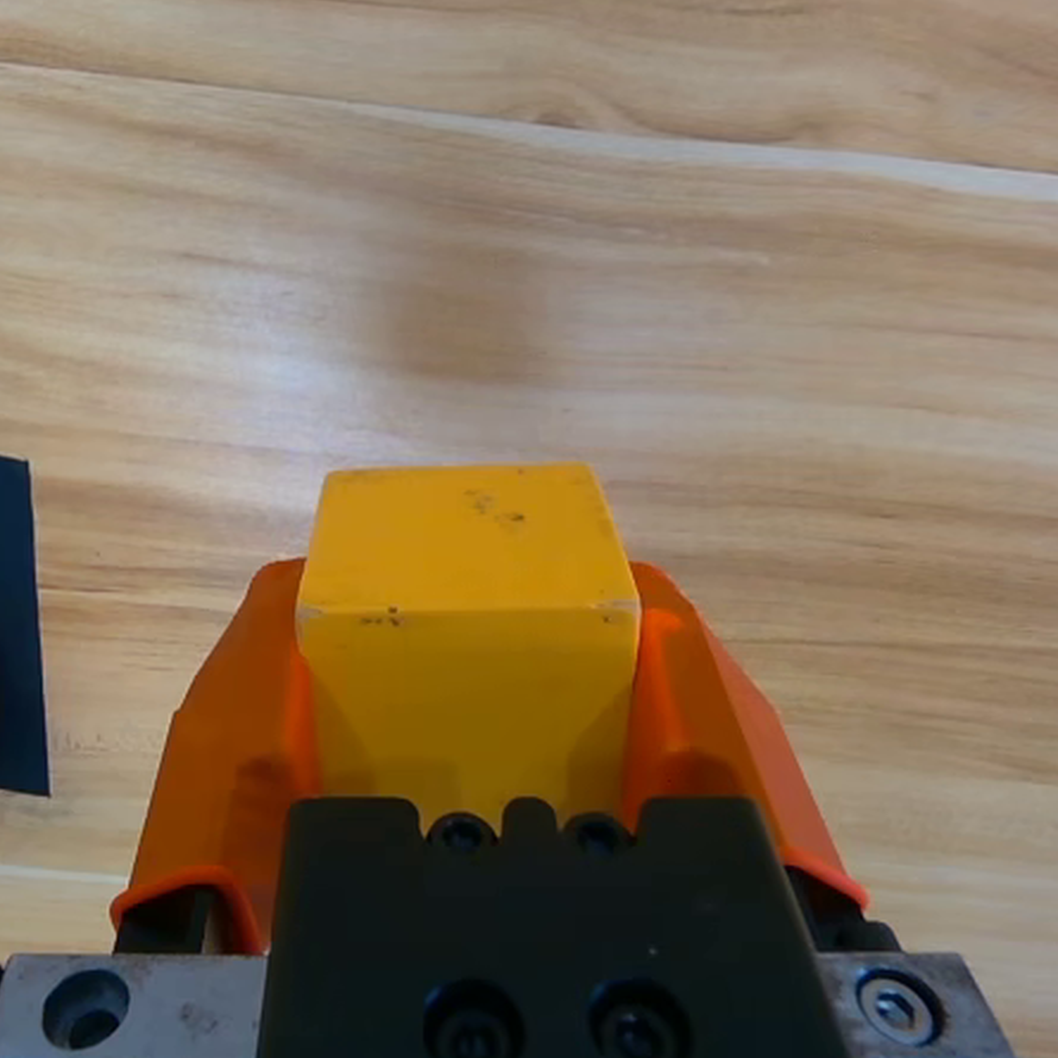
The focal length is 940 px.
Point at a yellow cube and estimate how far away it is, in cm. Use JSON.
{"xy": [467, 605], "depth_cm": 11.1}
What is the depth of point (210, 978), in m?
0.078
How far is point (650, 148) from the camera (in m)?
0.197
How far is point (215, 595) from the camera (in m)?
0.241
